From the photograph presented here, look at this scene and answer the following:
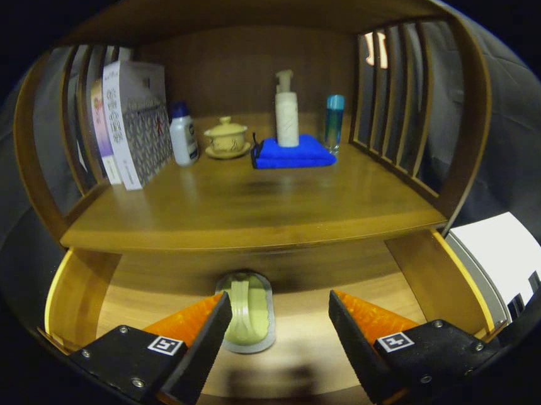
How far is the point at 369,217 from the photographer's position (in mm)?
208

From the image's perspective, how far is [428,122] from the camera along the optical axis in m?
0.207

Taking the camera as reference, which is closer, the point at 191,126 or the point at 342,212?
the point at 342,212

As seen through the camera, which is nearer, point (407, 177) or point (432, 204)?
point (432, 204)

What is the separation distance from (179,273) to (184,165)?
0.216 meters

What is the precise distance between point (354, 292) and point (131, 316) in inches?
12.75

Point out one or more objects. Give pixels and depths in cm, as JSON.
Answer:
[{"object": "box", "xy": [135, 122], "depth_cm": 24.8}, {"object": "pump bottle", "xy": [286, 110], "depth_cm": 34.7}, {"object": "white bottle", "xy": [183, 135], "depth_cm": 31.6}, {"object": "lidded cup", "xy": [226, 138], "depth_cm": 33.5}, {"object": "blue bottle", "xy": [334, 122], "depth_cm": 35.7}, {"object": "blue cloth", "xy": [294, 154], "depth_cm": 32.7}]

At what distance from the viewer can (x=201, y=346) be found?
7.0cm

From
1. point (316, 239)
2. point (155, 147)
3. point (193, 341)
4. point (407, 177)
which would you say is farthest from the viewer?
point (155, 147)

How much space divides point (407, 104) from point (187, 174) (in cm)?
38.4

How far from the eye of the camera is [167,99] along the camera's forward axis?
0.371 m

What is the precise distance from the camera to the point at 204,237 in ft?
0.630

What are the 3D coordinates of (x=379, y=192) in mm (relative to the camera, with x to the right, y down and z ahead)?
(149, -17, 256)

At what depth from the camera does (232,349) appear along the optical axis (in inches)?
6.66

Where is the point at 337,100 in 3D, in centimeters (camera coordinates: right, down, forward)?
(12.2, -21.8, 32.2)

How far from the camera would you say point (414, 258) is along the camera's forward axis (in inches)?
9.05

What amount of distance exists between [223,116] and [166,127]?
5.13 inches

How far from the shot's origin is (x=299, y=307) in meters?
0.228
